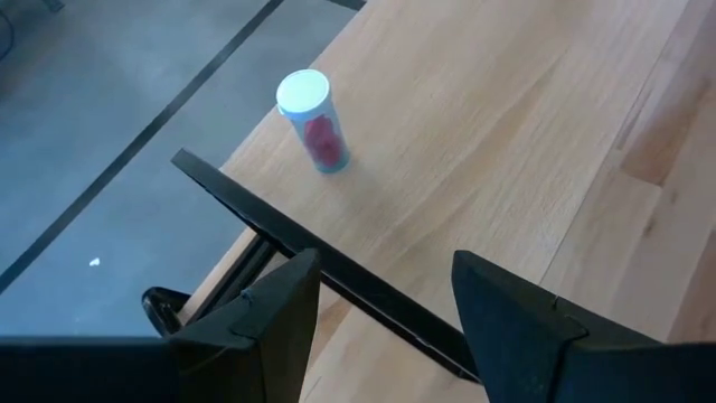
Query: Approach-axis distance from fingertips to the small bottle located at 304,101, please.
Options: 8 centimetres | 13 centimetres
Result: 8 centimetres
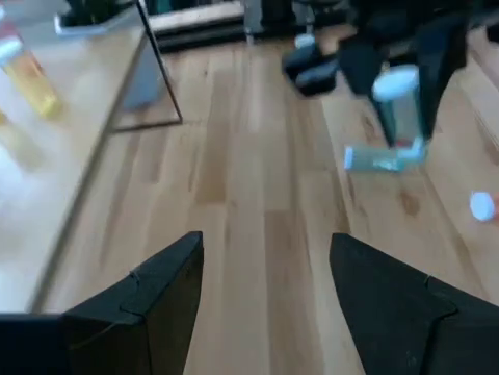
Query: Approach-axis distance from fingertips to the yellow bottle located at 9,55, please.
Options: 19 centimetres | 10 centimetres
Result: 19 centimetres
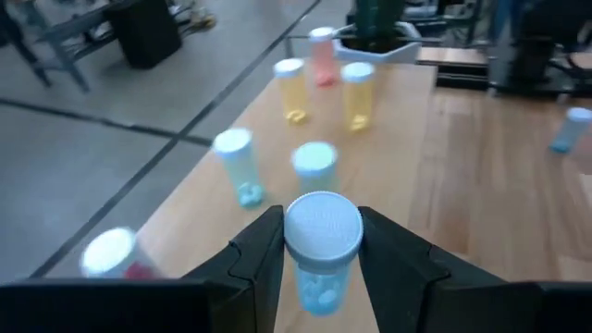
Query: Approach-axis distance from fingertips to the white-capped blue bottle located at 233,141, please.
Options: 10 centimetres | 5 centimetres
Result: 10 centimetres
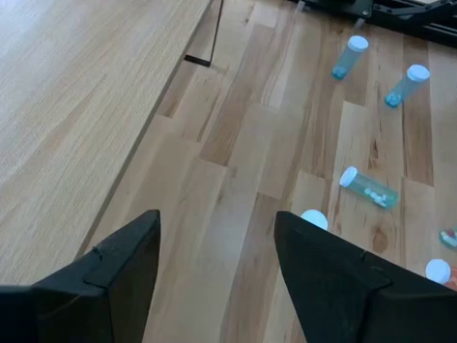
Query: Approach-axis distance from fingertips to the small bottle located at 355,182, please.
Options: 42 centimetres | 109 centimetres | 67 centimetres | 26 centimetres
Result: 26 centimetres
